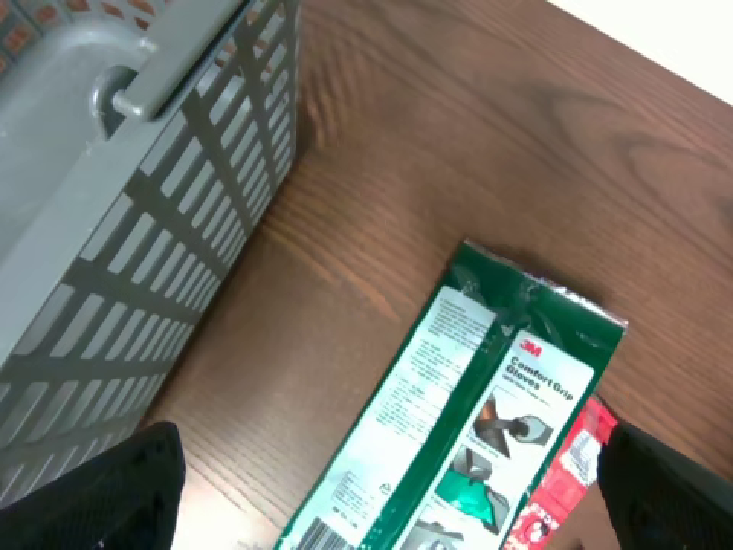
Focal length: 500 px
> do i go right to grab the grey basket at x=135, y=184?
Nope.
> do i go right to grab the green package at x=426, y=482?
Yep.
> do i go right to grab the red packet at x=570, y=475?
Yep.
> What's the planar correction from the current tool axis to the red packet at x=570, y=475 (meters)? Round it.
0.13m to the right, then 0.22m down.
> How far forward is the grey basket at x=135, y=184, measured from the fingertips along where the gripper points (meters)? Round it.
0.10m.
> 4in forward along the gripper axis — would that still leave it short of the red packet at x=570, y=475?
Yep.
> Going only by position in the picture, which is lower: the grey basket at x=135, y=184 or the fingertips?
The fingertips.
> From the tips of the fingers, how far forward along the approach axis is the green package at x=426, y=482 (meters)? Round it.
0.18m.
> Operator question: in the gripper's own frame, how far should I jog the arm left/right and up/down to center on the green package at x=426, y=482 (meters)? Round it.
0.03m to the right, then 0.21m down.
